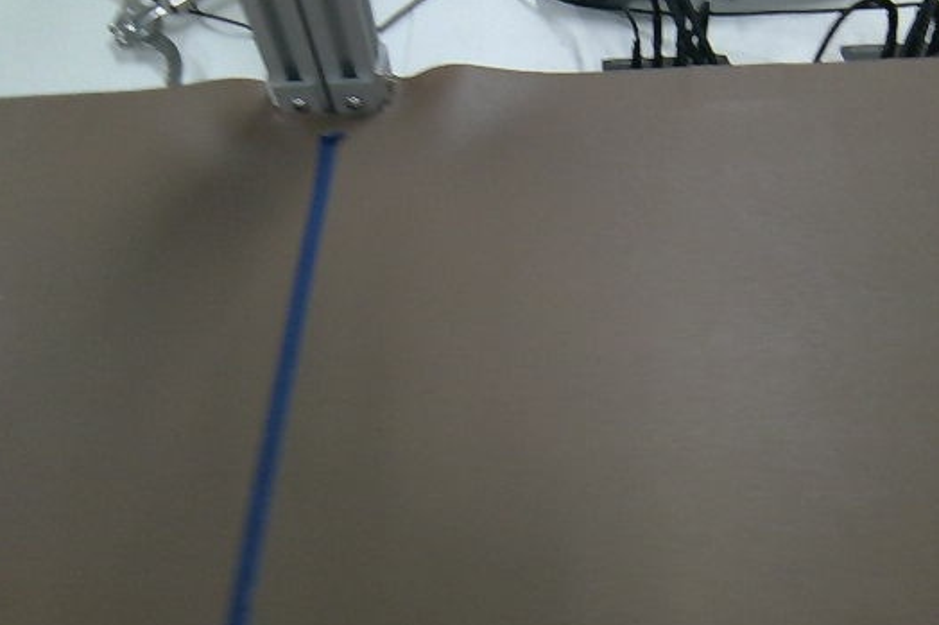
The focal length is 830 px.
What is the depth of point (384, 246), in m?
0.449
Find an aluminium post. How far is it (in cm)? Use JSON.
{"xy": [312, 34], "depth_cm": 44.5}
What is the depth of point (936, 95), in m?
0.467
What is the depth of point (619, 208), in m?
0.448
